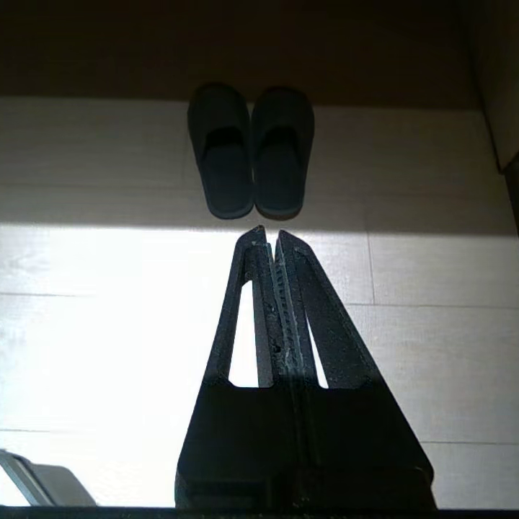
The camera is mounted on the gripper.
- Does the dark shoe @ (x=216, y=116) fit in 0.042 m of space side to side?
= No.
